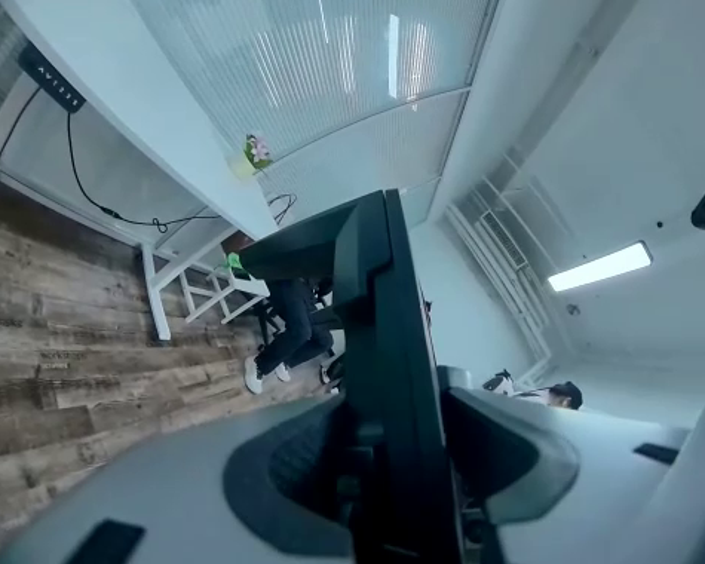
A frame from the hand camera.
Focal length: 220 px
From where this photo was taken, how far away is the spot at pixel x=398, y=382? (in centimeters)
Roughly 8.6 cm.
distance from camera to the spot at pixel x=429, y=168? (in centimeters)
Roughly 192.5 cm.
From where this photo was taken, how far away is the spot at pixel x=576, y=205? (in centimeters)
Roughly 154.3 cm.
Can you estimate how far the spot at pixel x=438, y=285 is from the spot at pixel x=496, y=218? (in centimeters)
Roughly 123.1 cm.
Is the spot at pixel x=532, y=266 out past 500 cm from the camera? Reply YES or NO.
NO.
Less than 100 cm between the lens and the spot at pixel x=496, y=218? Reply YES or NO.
NO.
